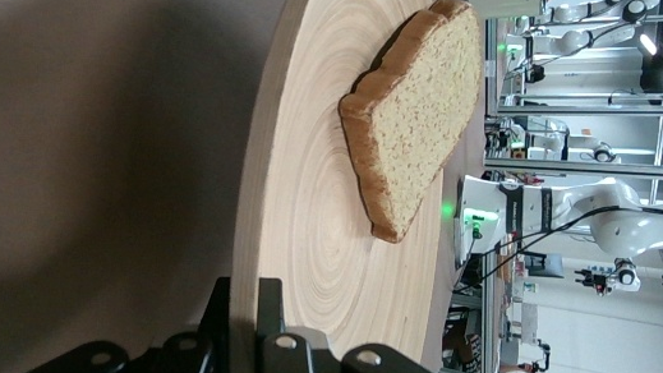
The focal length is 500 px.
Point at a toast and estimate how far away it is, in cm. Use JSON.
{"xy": [418, 119], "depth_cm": 29.8}
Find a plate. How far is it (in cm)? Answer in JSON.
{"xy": [307, 198], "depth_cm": 23.2}
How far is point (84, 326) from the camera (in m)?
0.202
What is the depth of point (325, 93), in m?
0.232
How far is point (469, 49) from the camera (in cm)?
33.0
